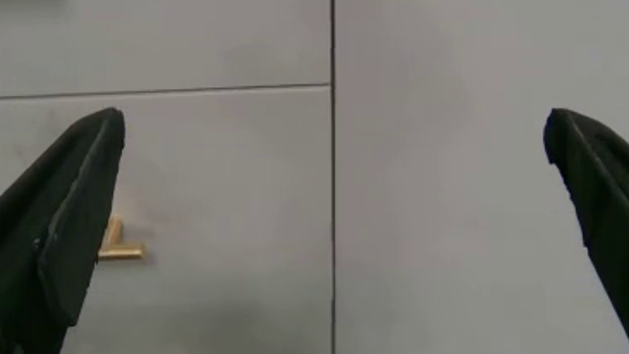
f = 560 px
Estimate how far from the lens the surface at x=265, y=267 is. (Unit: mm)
Roughly 486 mm from the viewpoint.
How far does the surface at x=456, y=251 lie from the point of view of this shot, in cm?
Around 49.4 cm.
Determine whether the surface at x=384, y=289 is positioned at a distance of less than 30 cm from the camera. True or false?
False.
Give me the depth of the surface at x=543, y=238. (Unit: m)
It's roughly 0.488 m from the lens.
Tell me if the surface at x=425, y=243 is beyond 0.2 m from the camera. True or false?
True.
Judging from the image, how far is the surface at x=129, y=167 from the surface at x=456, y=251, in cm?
That's roughly 28.2 cm.
